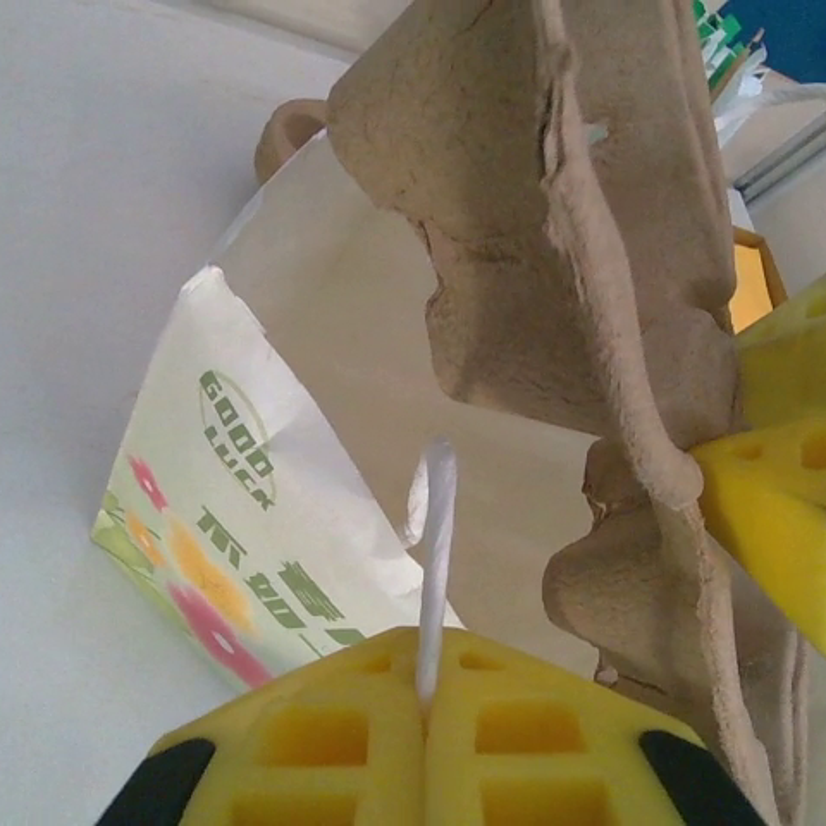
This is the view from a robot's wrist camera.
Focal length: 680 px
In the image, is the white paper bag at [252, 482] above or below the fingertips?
above
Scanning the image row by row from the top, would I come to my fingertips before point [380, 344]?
no
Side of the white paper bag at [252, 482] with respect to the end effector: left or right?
left
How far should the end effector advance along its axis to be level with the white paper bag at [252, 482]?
7.7 centimeters
